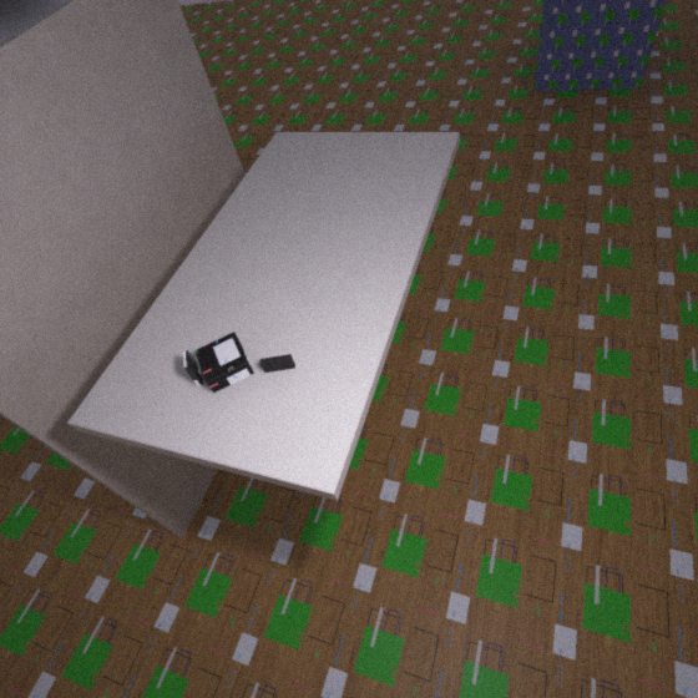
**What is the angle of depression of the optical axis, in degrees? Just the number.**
51

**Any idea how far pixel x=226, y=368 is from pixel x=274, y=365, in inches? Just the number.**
3.2

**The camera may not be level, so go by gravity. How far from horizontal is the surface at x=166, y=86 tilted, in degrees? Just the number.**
90

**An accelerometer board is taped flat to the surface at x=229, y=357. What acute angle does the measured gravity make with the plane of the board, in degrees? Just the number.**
90

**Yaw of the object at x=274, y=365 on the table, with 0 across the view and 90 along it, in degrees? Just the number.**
3

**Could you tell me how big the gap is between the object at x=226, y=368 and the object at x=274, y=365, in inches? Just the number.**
0.7

